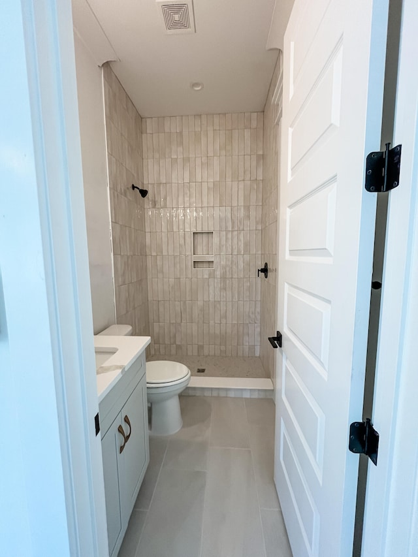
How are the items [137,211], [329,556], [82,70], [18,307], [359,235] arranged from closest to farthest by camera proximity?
[18,307] → [359,235] → [329,556] → [82,70] → [137,211]

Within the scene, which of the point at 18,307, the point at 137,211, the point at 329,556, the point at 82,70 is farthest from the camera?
the point at 137,211

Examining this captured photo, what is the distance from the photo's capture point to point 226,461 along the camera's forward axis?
1.47m

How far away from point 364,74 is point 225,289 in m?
2.34

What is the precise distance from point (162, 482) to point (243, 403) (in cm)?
90

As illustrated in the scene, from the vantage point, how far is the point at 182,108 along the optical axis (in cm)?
240

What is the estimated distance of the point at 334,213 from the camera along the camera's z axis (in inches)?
25.0

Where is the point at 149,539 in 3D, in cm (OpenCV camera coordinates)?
(-27, 117, 107)

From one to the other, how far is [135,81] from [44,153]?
2172 millimetres

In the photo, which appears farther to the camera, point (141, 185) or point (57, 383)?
point (141, 185)

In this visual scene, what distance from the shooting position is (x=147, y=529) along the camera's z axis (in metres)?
1.11

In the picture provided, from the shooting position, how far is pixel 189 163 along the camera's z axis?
8.55ft

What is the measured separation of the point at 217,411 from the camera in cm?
193

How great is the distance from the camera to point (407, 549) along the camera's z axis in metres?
0.45

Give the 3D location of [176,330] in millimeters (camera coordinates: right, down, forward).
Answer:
(-391, 611, 2844)

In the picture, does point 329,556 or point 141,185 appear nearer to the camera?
point 329,556

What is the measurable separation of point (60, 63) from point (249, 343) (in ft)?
8.99

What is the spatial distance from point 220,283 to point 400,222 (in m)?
2.34

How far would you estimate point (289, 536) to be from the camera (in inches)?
39.8

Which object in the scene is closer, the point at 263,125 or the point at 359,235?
the point at 359,235

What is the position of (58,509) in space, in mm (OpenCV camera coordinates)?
(-286, 440, 457)

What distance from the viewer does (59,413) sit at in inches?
17.2

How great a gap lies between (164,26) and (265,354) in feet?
8.71
